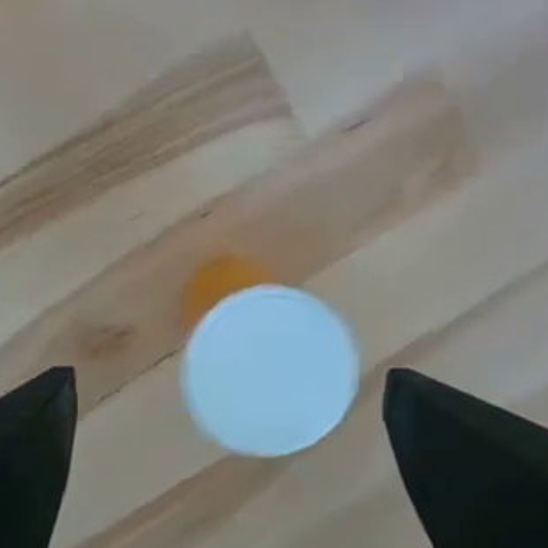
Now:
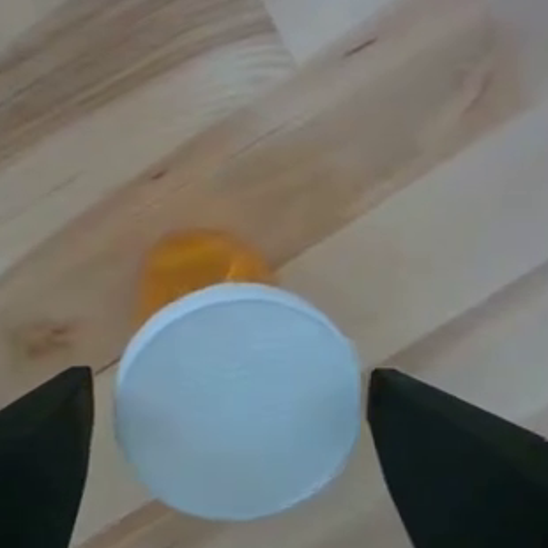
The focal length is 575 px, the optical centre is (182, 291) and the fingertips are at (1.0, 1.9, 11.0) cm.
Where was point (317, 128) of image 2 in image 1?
[324, 182]
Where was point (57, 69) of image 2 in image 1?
[130, 136]
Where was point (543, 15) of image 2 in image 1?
[491, 105]
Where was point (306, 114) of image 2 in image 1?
[316, 172]
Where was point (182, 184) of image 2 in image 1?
[224, 221]
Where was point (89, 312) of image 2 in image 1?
[145, 318]
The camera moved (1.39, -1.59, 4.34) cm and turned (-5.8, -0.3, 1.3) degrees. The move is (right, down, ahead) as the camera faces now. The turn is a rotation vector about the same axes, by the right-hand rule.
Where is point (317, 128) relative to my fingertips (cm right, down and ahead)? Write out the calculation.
Same point in image 1: (324, 182)
Lens distortion: small
With the camera's turn undone = (324, 182) rotated by (5.8, 0.3, -1.3) degrees = (328, 117)
Disparity in x = 328 − 317 = 11 px
Pixels from centre = 328 − 182 = 146 px
Depth = (focal length × move right − pixels from centre × move ahead) ÷ disparity = (575 × 1.39 − 146 × 4.34) ÷ 11 = (799.25 − 633.64) ÷ 11 = 165.61 ÷ 11 = 15.1 cm
Right of the camera = (x − centre x) × depth ÷ focal length = (317 − 182) × 15.1 ÷ 575 = 3.5 cm
Down from the camera = (y − centre y) × depth ÷ focal length = (128 − 291) × 15.1 ÷ 575 = -4.3 cm
Offset = (right, down, depth) − fingertips = (3.5, -4.3, 15.1) − (1.0, 1.9, 11.0) = (2.5, -6.2, 4.1) cm
Between the fingers? no
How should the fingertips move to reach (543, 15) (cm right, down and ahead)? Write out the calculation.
Same point in image 1: (491, 105)
Lens distortion: small
With the camera's turn undone = (491, 105) rotated by (5.8, 0.3, -1.3) degrees = (502, 30)
Disparity in x = 502 − 543 = -41 px
Pixels from centre = 502 − 182 = 320 px
Depth = (focal length × move right − pixels from centre × move ahead) ÷ disparity = (575 × 1.39 − 320 × 4.34) ÷ (-41) = (799.25 − 1388.8) ÷ (-41) = -589.55 ÷ (-41) = 14.4 cm
Right of the camera ≈ 9.2 cm
Down from the camera ≈ -7.0 cm
Offset = (right, down, depth) − fingertips = (9.2, -7.0, 14.4) − (1.0, 1.9, 11.0) = (8.2, -8.9, 3.4) cm
Between the fingers? no
